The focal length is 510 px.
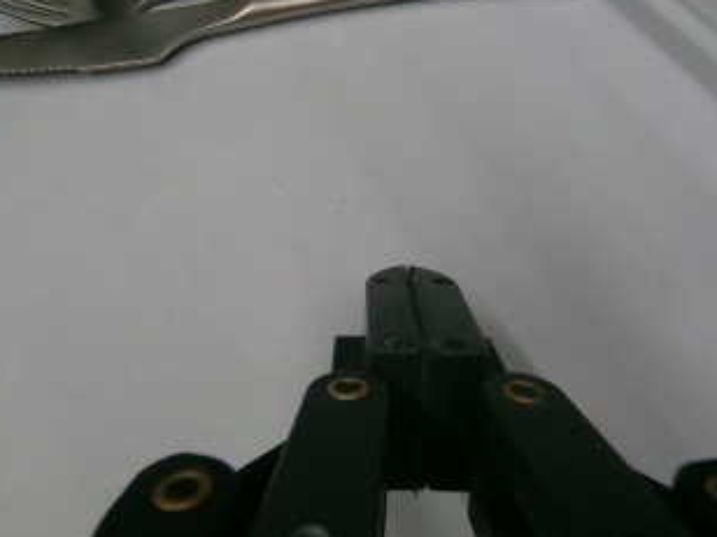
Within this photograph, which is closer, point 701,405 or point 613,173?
point 701,405

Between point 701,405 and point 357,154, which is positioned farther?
point 357,154

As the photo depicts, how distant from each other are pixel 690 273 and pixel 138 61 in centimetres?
16.4

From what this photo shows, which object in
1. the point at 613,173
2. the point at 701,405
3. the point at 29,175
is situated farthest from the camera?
the point at 29,175

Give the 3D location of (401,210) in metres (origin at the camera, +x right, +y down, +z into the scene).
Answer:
(0.011, -0.015, 0.131)

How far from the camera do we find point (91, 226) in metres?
0.140

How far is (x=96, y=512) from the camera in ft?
0.362

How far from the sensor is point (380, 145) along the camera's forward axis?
14.0 centimetres

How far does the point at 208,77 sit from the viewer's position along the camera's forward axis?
0.512 feet

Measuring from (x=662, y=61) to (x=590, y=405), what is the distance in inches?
3.89

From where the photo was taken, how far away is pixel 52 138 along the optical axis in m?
0.154

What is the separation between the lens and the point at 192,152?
0.146 metres

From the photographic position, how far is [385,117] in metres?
0.143

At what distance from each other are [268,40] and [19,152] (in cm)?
8.4

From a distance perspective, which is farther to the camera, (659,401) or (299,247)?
(299,247)

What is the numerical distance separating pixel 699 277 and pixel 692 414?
0.104 ft

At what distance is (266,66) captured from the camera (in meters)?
0.155

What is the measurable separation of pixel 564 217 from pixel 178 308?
9.9 cm

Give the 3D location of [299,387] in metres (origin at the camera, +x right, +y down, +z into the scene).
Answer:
(-0.014, 0.027, 0.116)

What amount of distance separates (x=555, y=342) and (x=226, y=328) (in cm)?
7.7

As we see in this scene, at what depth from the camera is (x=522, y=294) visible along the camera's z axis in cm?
11.9

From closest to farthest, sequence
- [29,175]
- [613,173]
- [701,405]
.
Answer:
[701,405], [613,173], [29,175]

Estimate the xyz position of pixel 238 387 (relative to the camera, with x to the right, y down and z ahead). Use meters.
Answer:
(-0.028, 0.028, 0.118)
